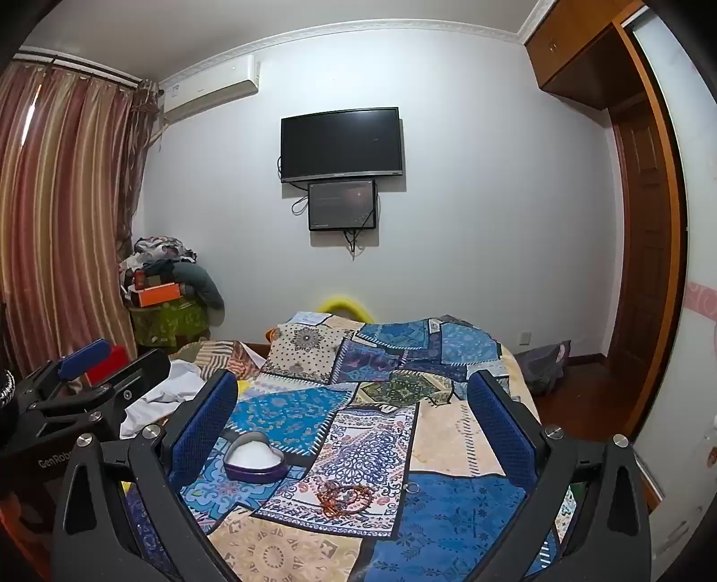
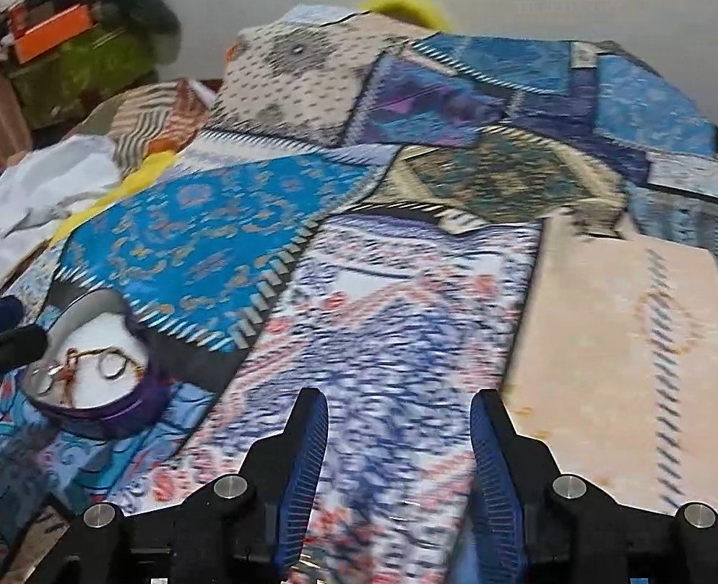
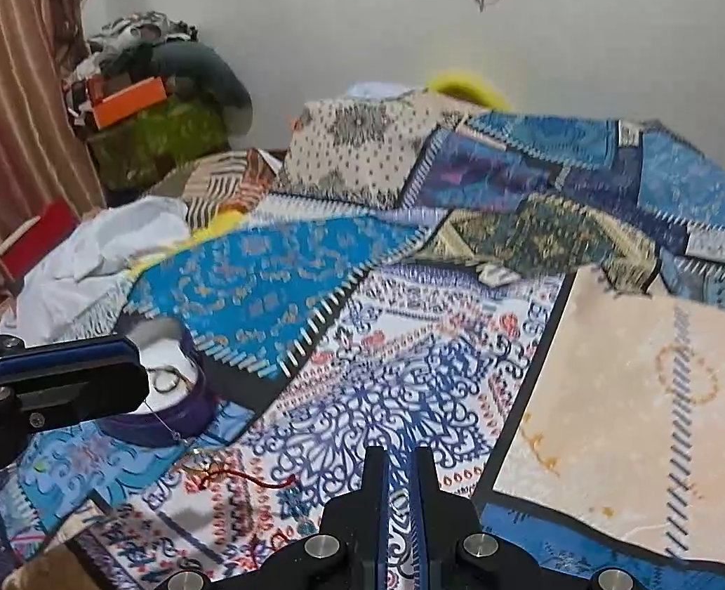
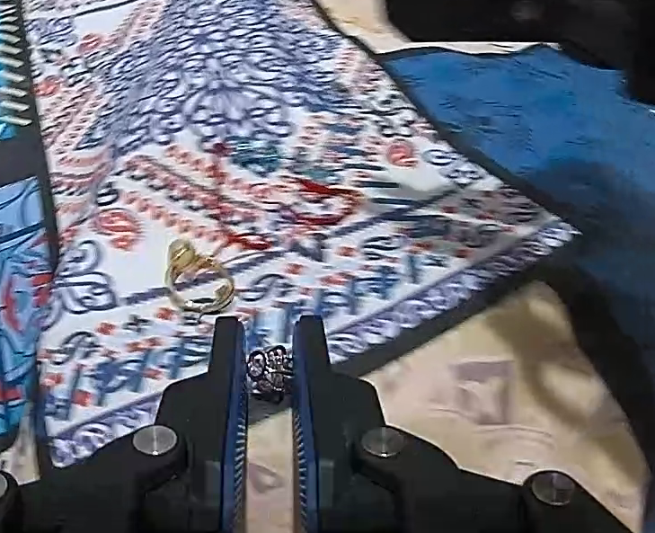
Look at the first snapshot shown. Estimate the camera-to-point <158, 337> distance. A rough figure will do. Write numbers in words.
five feet
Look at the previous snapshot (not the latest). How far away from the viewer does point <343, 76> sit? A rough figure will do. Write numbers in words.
five feet
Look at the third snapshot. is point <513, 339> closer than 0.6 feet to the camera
no
